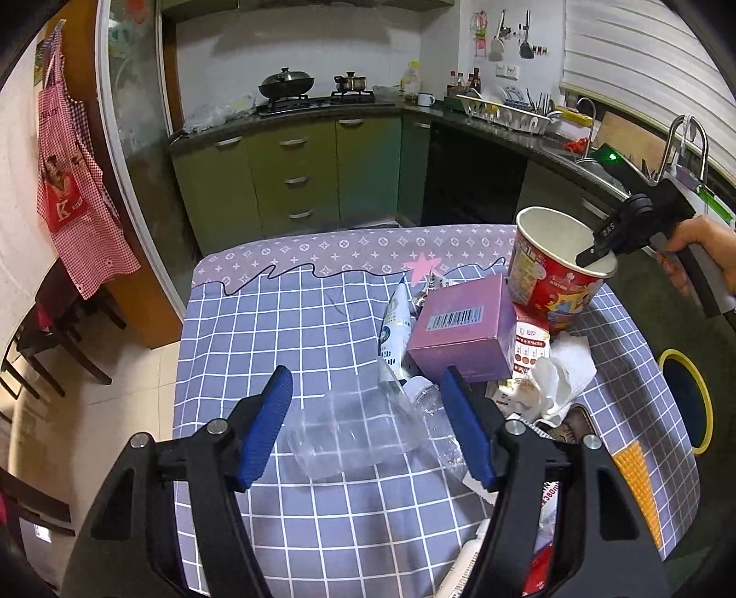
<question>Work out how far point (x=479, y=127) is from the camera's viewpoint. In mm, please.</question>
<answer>about 952mm</answer>
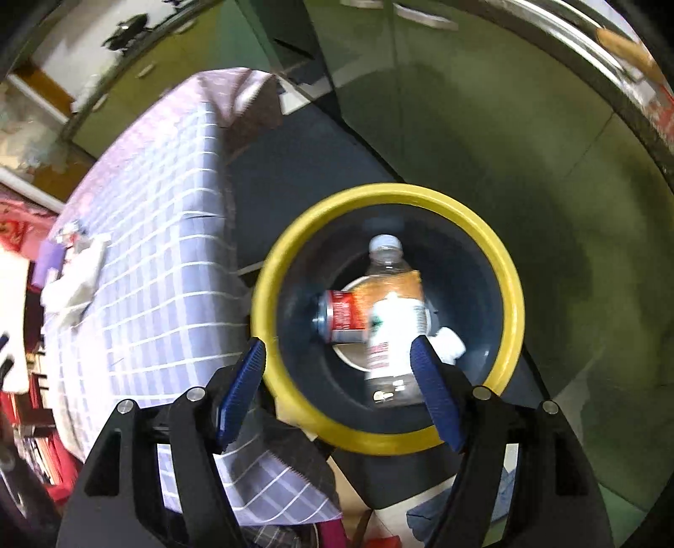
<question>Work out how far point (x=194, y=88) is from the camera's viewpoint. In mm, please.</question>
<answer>about 261mm</answer>
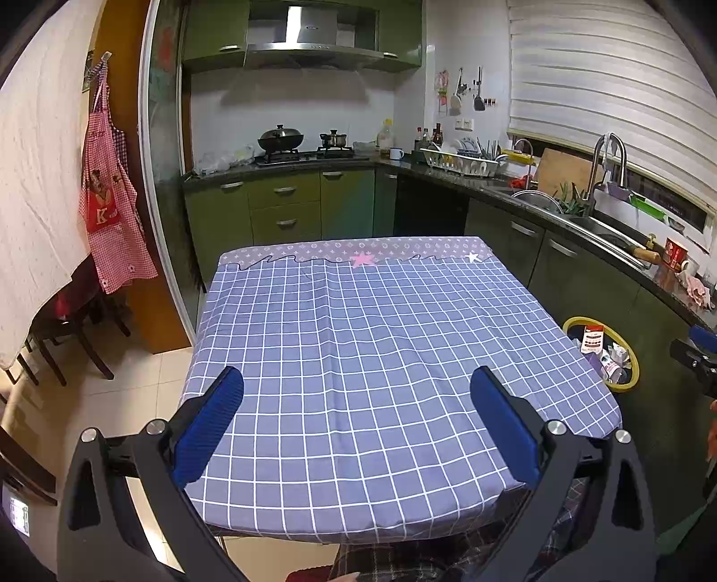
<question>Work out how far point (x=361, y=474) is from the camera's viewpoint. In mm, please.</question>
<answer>about 217mm</answer>
